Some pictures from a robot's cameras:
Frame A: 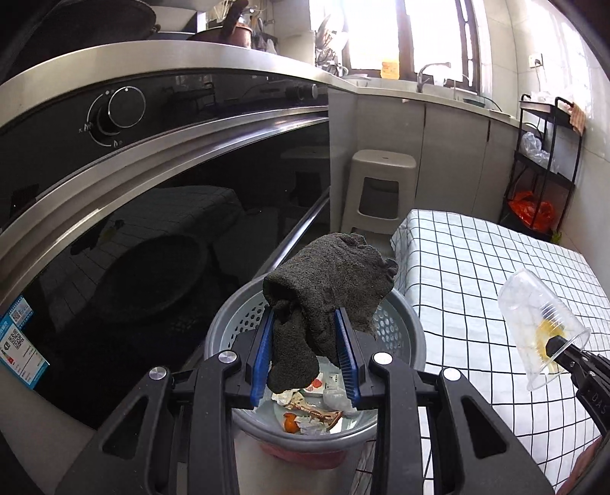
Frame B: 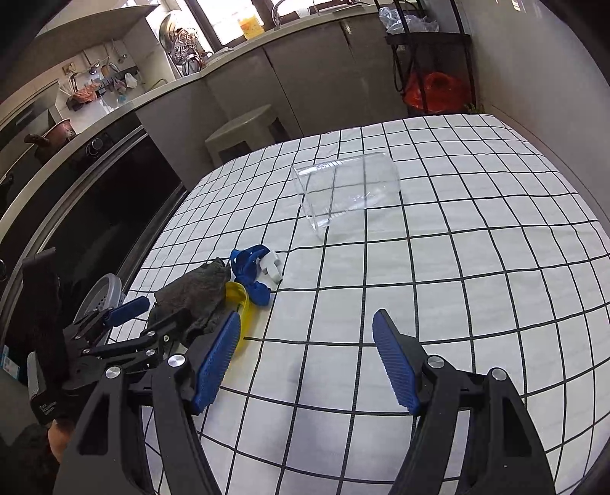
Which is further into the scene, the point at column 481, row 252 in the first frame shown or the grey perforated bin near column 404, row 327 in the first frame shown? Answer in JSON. {"estimate": "point at column 481, row 252 in the first frame shown"}
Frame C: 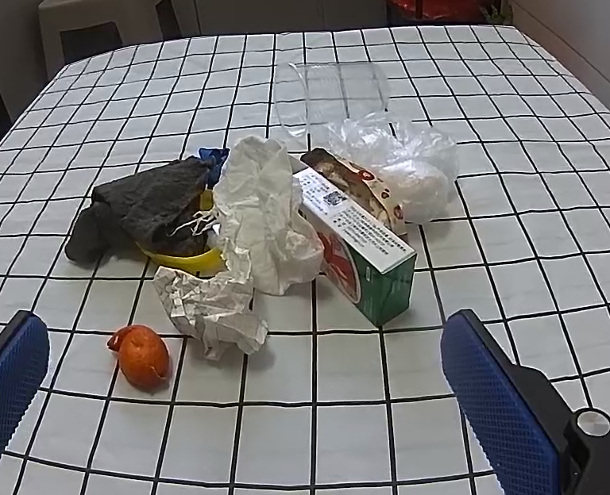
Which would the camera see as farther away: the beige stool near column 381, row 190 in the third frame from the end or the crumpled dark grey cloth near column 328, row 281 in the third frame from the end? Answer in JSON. {"estimate": "beige stool"}
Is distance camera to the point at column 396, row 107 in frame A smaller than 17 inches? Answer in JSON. {"estimate": false}
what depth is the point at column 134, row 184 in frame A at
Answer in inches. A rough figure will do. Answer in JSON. {"estimate_in": 7}
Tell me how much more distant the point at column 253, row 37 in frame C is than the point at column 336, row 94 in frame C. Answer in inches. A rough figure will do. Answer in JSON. {"estimate_in": 5}
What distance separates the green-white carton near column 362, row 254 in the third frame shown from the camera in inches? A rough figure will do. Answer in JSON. {"estimate_in": 10}
